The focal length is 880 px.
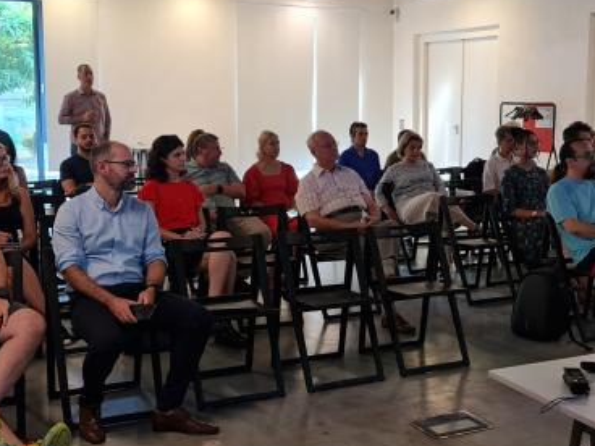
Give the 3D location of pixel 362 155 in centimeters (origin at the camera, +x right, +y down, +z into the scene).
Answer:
(58, -60, 776)

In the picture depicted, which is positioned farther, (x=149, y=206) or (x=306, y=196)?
(x=306, y=196)

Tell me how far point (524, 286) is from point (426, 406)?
4.47ft

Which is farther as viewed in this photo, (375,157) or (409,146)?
(375,157)

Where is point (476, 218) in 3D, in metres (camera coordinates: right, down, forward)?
(1.48, -0.03, 7.19)

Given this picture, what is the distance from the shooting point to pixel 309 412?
12.8ft

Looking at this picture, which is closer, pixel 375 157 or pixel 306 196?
pixel 306 196

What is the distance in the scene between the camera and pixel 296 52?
44.3ft

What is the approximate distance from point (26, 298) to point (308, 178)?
6.82 ft

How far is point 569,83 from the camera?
33.2 ft

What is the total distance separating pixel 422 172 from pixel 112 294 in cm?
329

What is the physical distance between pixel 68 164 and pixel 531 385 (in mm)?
4588

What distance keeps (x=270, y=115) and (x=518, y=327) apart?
8869mm

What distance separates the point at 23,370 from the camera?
3290 millimetres

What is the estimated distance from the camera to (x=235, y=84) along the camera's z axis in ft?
43.0

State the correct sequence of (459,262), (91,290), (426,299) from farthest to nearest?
(459,262) → (426,299) → (91,290)

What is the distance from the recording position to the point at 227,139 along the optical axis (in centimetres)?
1313

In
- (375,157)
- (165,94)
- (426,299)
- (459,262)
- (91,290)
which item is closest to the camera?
(91,290)

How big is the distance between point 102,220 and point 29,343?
0.76 metres

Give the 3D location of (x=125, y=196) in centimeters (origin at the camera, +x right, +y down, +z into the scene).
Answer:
(-76, -12, 397)

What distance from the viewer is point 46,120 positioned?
1204 cm

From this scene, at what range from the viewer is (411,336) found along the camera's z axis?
5.02 m

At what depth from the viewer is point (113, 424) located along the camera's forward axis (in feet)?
12.4
